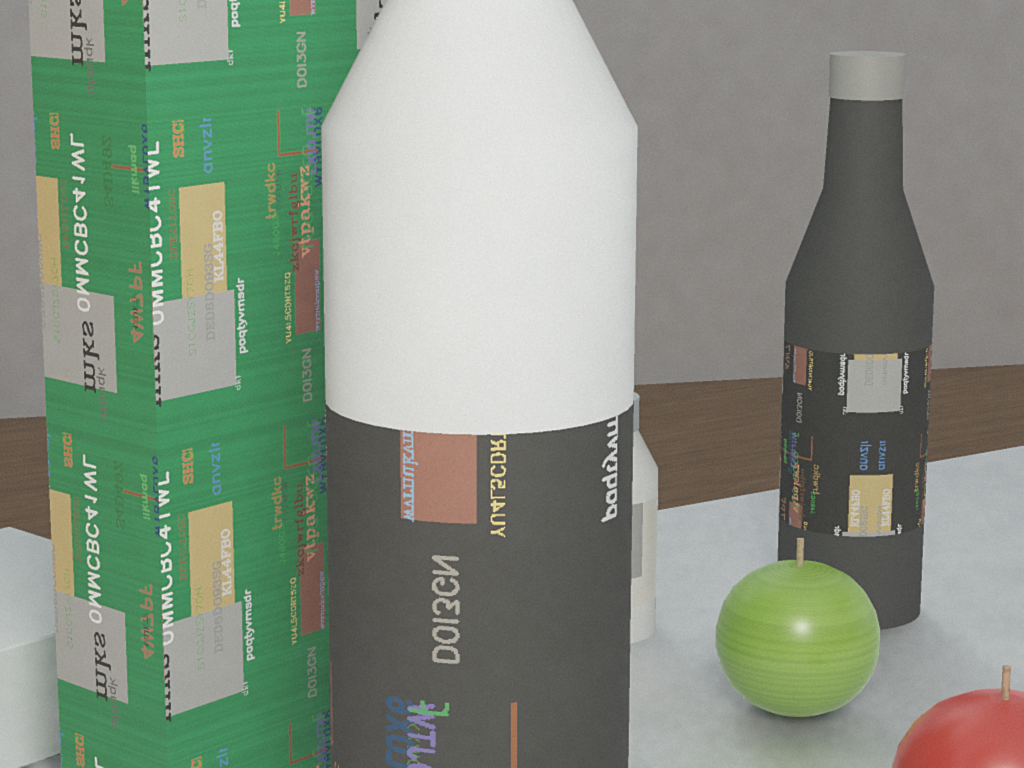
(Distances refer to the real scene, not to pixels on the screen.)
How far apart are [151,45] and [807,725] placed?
349 millimetres

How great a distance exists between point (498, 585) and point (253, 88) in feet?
0.587

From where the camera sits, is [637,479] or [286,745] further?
[637,479]

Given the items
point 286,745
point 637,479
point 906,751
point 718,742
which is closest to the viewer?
point 906,751

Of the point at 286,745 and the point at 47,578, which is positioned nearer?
the point at 286,745

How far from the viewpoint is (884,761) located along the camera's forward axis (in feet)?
2.627

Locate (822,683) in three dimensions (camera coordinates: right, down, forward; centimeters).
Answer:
(11.0, 10.6, 81.8)

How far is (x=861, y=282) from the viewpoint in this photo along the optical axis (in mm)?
909

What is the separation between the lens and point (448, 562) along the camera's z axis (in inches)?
24.54

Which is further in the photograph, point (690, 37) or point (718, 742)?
point (690, 37)

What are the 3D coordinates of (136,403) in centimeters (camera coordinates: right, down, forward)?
(-11.3, 0.6, 69.5)

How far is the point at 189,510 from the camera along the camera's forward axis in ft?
2.312

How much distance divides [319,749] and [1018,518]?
0.459 meters

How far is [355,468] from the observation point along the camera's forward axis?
63.3 cm

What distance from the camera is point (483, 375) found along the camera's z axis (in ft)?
2.006

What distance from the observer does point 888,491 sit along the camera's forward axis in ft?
3.041

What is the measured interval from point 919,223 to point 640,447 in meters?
3.648

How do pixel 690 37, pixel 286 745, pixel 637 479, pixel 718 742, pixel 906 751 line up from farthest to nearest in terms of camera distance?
1. pixel 690 37
2. pixel 637 479
3. pixel 718 742
4. pixel 286 745
5. pixel 906 751

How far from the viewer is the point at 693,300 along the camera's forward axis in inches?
172.88

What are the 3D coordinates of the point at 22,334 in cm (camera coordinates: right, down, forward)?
(-87.0, -8.8, 409.3)

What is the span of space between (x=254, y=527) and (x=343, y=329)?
120 millimetres

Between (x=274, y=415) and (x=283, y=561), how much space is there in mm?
49

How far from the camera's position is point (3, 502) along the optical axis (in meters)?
3.571
